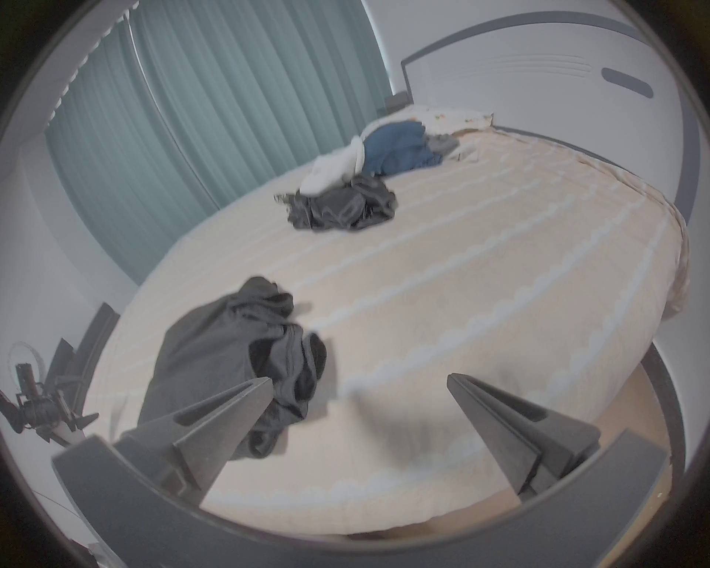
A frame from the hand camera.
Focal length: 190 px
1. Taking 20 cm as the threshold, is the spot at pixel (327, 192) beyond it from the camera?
yep
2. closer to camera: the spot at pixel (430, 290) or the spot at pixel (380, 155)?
spot at pixel (430, 290)
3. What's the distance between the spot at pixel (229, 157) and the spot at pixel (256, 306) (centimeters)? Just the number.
165.9
